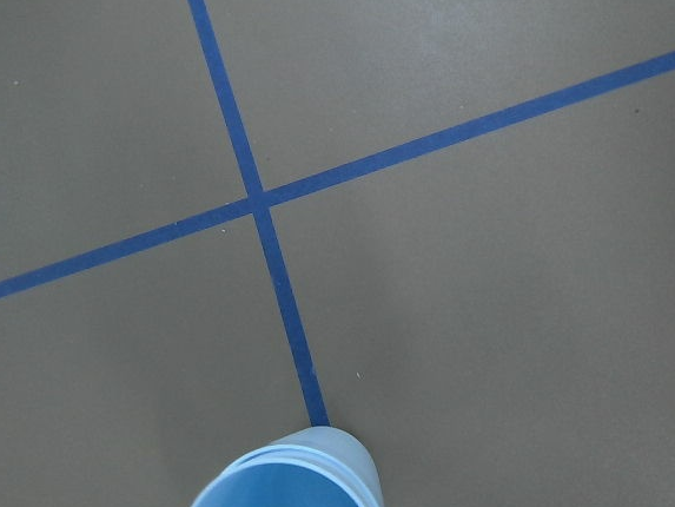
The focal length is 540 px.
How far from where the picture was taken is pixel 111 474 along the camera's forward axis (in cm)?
30.6

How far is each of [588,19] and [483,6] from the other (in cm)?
5.9

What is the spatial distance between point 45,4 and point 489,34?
0.29 meters

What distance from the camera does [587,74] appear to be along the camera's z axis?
12.14 inches

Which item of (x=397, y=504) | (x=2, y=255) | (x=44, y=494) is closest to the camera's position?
(x=397, y=504)

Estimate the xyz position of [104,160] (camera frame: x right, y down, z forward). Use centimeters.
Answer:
(-14.5, -5.8, 33.6)

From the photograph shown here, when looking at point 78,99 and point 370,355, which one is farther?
point 78,99

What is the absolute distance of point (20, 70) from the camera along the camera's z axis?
353mm

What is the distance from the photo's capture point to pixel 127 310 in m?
0.32

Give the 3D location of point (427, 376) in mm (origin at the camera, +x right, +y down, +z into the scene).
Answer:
(48, 67, 294)

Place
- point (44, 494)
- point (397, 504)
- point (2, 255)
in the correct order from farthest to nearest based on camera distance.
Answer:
1. point (2, 255)
2. point (44, 494)
3. point (397, 504)

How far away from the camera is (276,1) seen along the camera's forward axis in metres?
0.34

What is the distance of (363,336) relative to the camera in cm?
30.2

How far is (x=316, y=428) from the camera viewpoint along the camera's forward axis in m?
0.29

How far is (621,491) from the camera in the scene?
27.6cm

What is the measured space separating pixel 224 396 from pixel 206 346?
30 millimetres

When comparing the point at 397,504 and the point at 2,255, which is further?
the point at 2,255

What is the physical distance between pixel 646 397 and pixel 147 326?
0.27 metres

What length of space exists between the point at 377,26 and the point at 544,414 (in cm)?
24.0

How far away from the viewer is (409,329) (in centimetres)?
29.9

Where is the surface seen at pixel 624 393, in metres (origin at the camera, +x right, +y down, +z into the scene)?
(0.148, 0.072, 0.282)

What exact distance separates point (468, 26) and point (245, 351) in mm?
229
